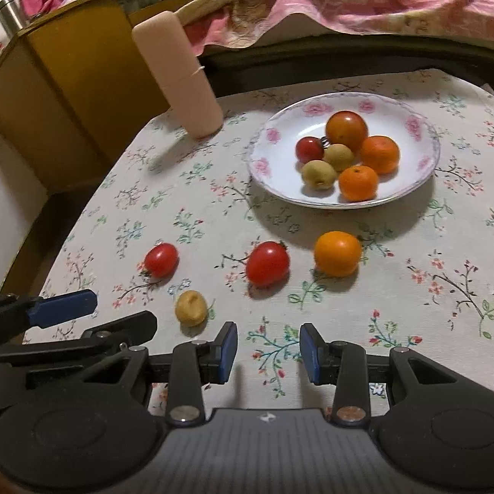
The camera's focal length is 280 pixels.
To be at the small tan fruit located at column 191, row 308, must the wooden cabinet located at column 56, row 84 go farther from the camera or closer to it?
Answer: closer
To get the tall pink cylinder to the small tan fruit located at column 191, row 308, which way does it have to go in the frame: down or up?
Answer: down
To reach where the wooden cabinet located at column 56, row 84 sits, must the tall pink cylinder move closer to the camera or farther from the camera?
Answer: farther
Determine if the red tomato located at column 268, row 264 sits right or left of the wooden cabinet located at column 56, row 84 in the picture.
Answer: right
